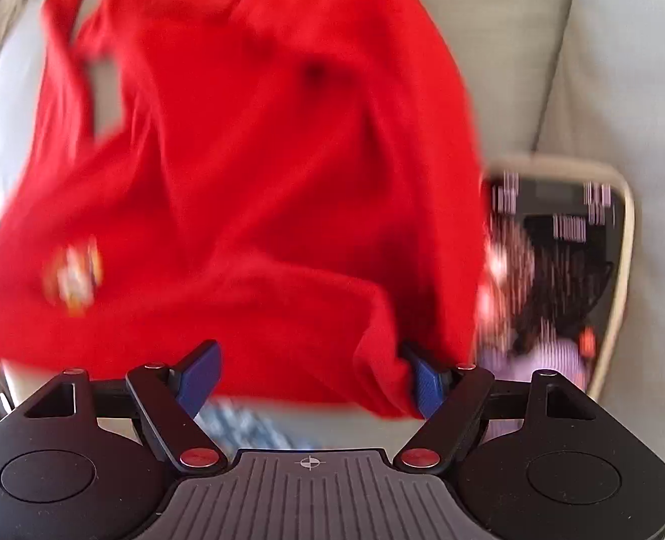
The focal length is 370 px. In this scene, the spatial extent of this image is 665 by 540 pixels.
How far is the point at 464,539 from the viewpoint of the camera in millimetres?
41

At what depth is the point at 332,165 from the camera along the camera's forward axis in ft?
0.573

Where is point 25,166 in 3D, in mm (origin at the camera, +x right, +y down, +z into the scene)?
(-347, -119, 308)

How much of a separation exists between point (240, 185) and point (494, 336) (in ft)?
0.487

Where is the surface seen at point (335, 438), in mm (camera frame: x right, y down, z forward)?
(3, 110, 228)

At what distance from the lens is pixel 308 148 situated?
0.174 m

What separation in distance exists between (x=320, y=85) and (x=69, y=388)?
0.163m

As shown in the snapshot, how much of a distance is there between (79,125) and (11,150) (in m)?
0.192

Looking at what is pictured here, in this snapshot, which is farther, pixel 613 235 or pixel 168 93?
pixel 168 93

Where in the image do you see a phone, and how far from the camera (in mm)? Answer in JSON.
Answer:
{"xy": [557, 275], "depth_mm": 152}

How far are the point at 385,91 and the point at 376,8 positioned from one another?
0.147 feet

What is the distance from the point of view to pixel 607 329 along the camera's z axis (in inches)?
5.51

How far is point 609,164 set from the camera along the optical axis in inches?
5.37

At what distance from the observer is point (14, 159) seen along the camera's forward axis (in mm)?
322

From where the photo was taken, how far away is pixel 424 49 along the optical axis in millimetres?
156

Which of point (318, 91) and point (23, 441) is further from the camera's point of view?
point (318, 91)

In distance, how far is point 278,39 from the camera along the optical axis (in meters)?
0.177

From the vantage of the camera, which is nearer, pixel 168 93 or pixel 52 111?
pixel 168 93

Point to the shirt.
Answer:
[256,174]
